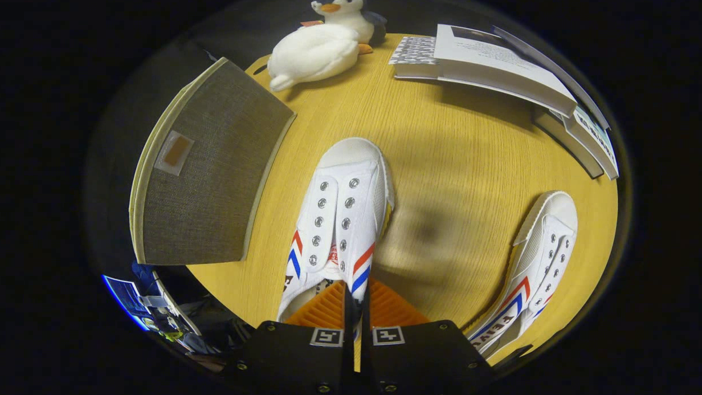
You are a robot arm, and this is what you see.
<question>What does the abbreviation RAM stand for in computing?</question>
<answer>Random access memory</answer>
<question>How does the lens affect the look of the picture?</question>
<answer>Fisheye distortion with dark, rounded edges</answer>
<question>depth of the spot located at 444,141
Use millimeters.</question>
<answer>Around 184 millimeters.</answer>
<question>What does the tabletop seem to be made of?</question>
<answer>It seems to be made of light wood or a wood-look laminate.</answer>
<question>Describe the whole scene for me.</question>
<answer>A pair of white sneakers with red and blue stripes sits on a light wooden table, with a gripper reaching in from the bottom edge. A grey fabric bin stands on the left, plush toys including a penguin are at the back, and thick books or boxes are on the right.</answer>
